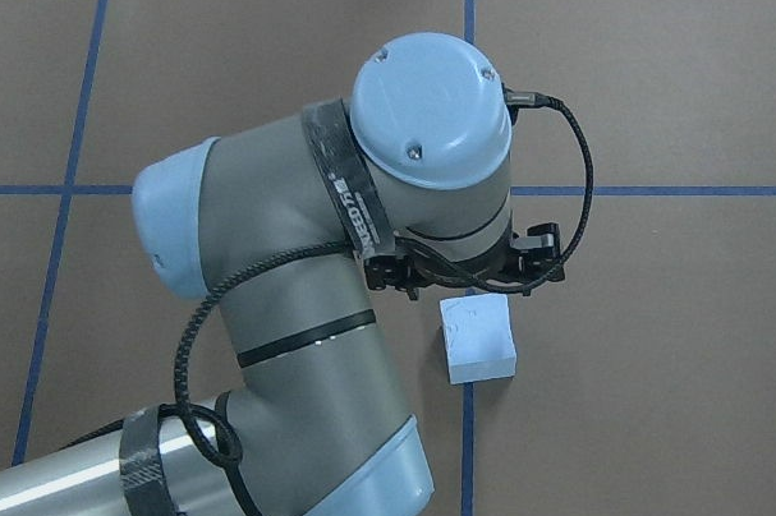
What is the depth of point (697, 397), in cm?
82.5
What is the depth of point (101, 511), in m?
0.437
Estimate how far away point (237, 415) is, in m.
0.449
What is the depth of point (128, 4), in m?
0.973
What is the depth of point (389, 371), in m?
0.467
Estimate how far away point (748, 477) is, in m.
0.796
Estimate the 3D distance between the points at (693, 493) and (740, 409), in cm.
9.2
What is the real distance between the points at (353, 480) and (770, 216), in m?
0.596
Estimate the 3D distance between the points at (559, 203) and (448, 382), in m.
0.214
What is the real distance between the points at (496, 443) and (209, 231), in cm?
43.1
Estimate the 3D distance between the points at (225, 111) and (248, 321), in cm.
55.1
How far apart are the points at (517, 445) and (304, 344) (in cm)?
39.9
